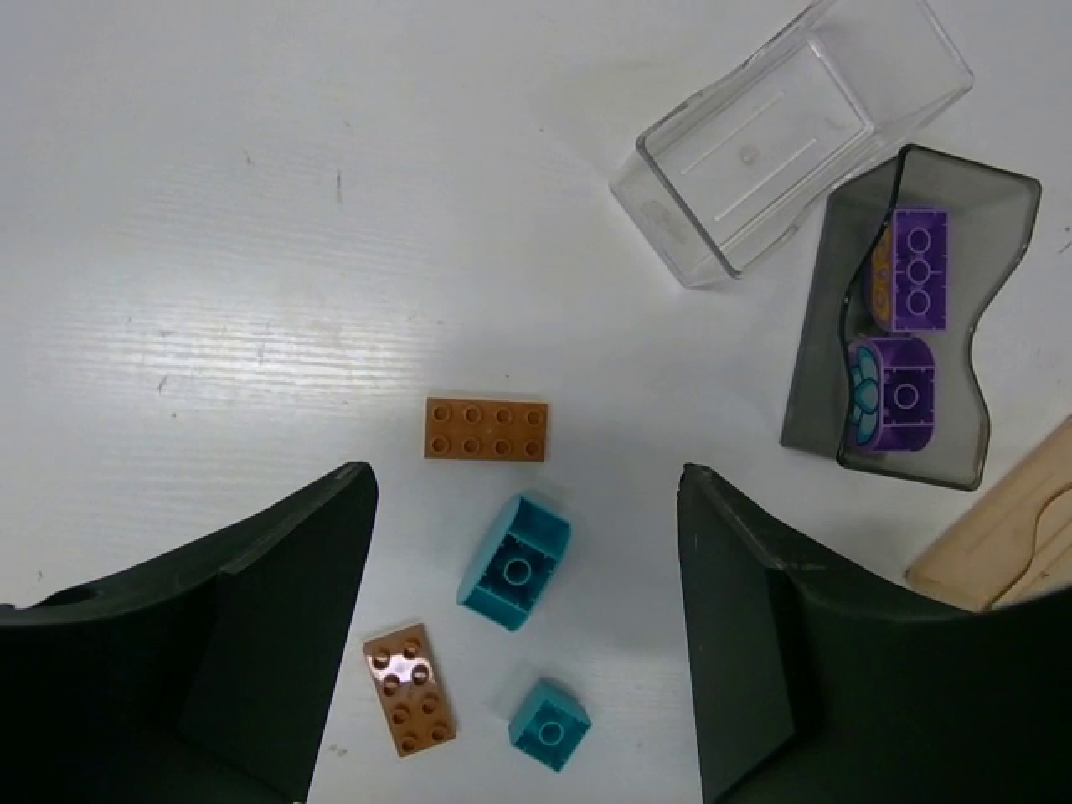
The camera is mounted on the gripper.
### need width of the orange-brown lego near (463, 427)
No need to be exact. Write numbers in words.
thirty millimetres

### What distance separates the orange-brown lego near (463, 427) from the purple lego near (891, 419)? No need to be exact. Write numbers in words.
two hundred twenty-three millimetres

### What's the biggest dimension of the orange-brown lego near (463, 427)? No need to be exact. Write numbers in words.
sixty-four millimetres

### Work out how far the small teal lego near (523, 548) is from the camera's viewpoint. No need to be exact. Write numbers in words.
three hundred twenty millimetres

